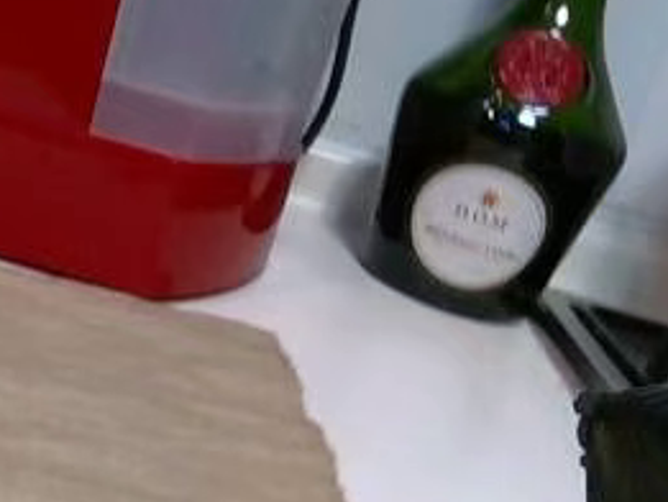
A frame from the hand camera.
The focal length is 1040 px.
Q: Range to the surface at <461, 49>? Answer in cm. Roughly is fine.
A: 48 centimeters
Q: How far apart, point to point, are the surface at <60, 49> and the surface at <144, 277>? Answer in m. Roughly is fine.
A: 0.08 meters
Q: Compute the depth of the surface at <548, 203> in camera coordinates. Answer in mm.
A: 458 millimeters
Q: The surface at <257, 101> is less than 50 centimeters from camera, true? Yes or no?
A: Yes
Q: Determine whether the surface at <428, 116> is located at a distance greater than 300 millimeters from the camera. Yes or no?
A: Yes
